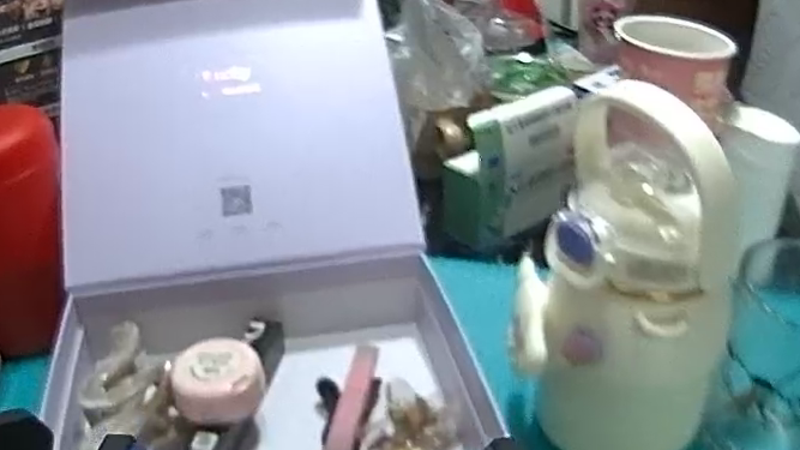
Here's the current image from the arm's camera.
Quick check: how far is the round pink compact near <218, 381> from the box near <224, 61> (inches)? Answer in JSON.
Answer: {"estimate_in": 8.7}
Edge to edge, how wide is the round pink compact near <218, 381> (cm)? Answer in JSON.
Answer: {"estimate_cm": 4.9}
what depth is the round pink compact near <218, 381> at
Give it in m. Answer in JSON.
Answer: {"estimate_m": 0.374}
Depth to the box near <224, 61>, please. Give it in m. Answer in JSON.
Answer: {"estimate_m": 0.480}
